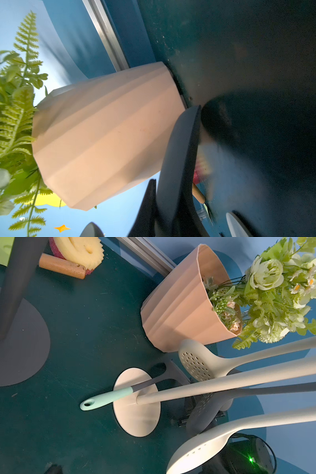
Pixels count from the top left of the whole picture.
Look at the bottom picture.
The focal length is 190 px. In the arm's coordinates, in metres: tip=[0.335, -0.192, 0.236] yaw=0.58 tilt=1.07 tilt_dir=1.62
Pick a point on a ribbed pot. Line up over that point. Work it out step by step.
Ribbed pot: at (183, 301)
Where the gripper would land: (20, 452)
Error right in the image ≈ 0.199 m
Error up in the image ≈ 0.250 m
Image right, in the arm's axes = (cos(yaw), sin(yaw)) = (cos(0.58), sin(0.58)) = (0.836, 0.548)
Image up, in the arm's axes = (-sin(yaw), cos(yaw)) = (-0.548, 0.836)
Move = error right × image right + error up × image up = 0.199 × (0.836, 0.548) + 0.250 × (-0.548, 0.836) = (0.029, 0.318) m
New position = tip + move = (0.335, -0.192) + (0.029, 0.318) = (0.364, 0.126) m
Length of the move = √(0.029² + 0.318²) = 0.319 m
Lined up before the move (within 0.02 m)? 0.319 ≥ 0.02, so no
